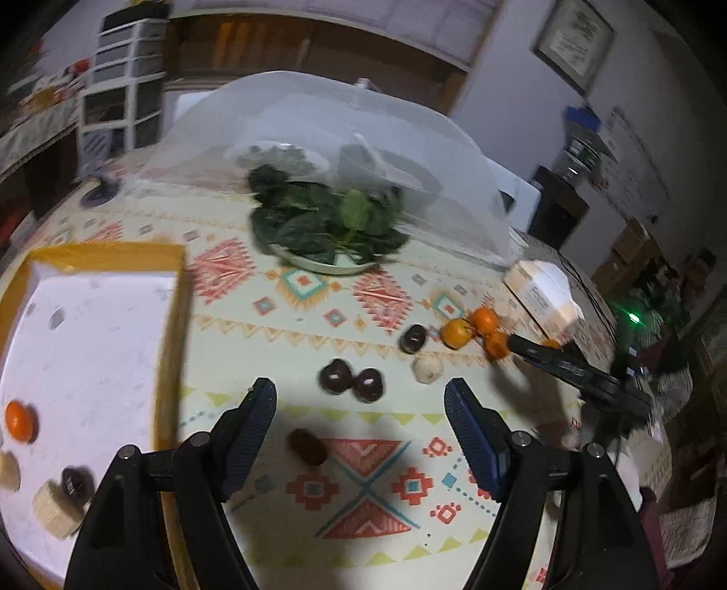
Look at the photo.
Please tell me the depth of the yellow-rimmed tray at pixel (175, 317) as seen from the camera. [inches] 7.2
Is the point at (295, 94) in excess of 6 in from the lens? Yes
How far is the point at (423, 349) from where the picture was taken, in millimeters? 290
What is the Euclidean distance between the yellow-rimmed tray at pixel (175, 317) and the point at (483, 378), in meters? 0.312
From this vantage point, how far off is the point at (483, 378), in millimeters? 289
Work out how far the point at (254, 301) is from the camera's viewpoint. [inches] 10.2
